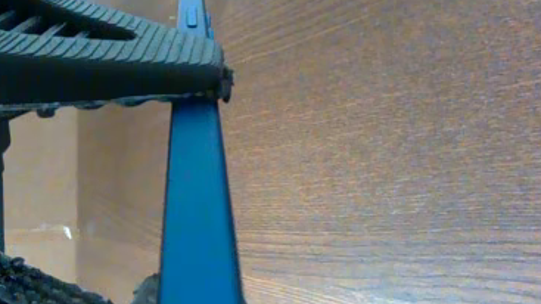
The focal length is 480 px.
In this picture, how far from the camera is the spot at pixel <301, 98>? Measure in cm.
roughly 35.8 cm
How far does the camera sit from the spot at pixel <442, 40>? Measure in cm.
roughly 27.0 cm
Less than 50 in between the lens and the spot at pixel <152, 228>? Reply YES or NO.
YES
